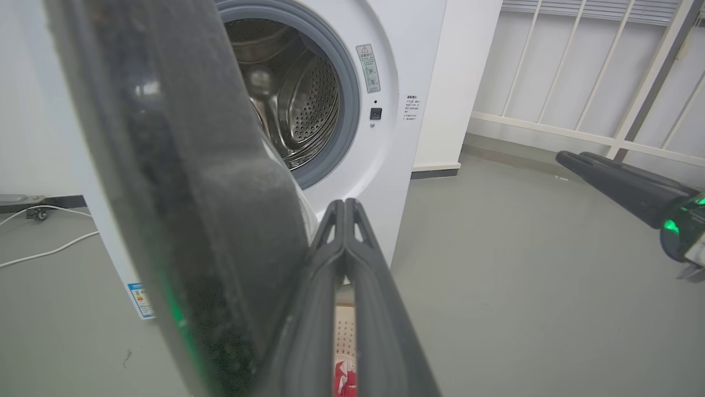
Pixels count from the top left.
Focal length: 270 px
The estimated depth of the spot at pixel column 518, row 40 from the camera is 1531 mm.
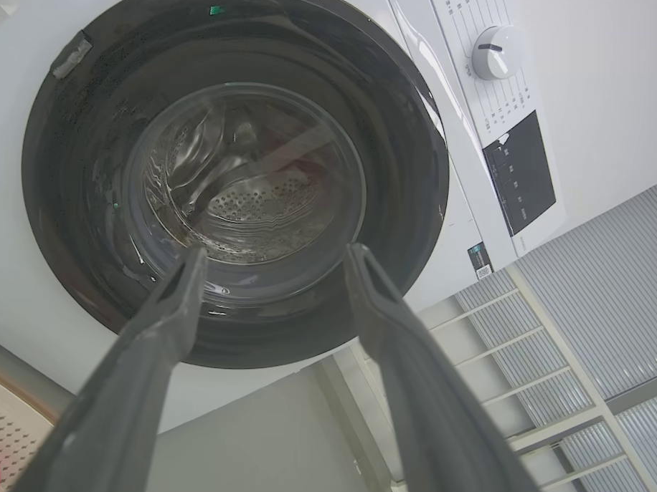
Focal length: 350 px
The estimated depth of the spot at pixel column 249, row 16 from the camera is 314 mm.
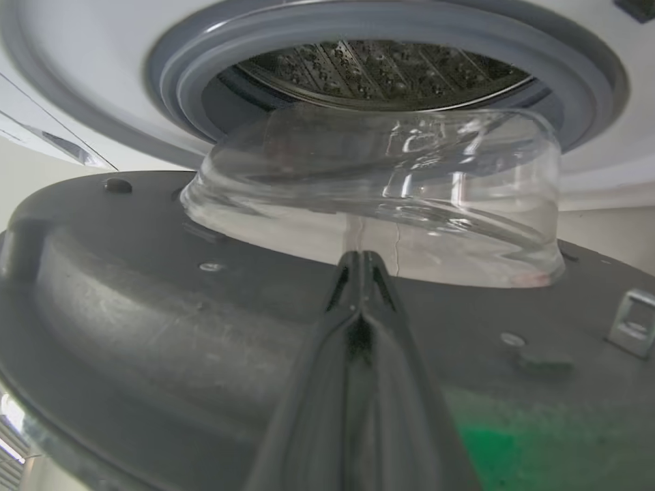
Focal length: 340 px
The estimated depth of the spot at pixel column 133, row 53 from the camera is 176 mm.
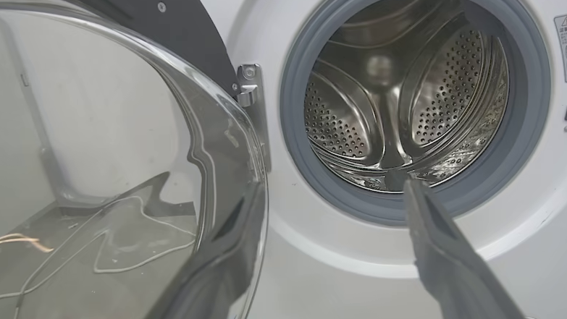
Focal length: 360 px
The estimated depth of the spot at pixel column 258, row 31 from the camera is 429 mm.
